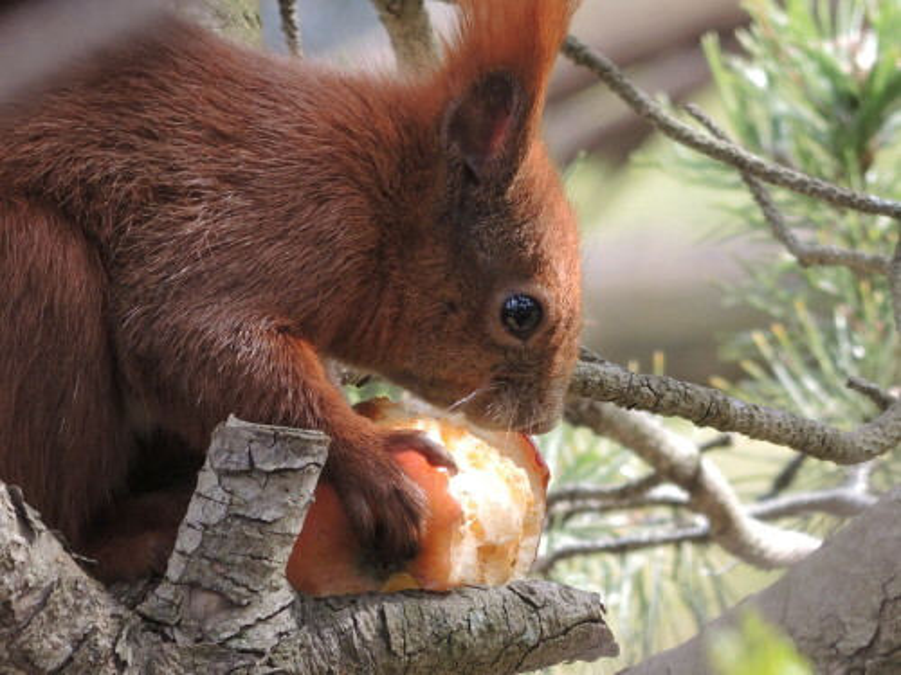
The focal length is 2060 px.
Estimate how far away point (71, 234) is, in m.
0.450
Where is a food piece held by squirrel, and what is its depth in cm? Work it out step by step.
Pixel: (455, 517)
Opposite edges: (287, 571), (546, 470)
Size in the image = √((546 − 287)² + (571 − 470)²) = 278 px
Real size ≈ 6.0 cm
Depth = focal length × real size ÷ size in the image = 2060 × 6.0 ÷ 278 = 44.5 cm
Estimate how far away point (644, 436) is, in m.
0.650
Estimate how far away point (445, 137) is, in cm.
50.0
